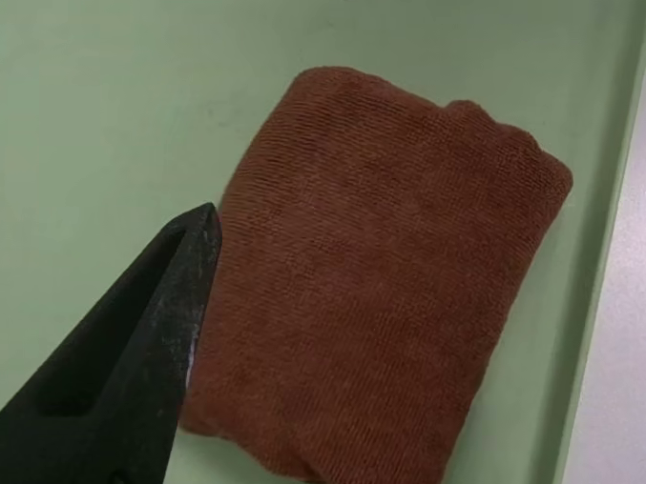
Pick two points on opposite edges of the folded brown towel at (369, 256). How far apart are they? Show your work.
Physical size ~ 11.1 cm
Edge pixels: (278, 473), (434, 103)
Apparent size = sqrt((434 - 278)**2 + (473 - 103)**2) = 402 px
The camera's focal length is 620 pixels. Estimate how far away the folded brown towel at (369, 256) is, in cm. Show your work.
Depth = focal length * physical size / apparent size = 620 * 11.1 / 402 = 17.1 cm
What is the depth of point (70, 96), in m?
0.230
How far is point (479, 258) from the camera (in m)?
0.170
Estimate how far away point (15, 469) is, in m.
0.065
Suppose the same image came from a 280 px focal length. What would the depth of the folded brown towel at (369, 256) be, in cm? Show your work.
Depth = focal length * physical size / apparent size = 280 * 11.1 / 402 = 7.7 cm
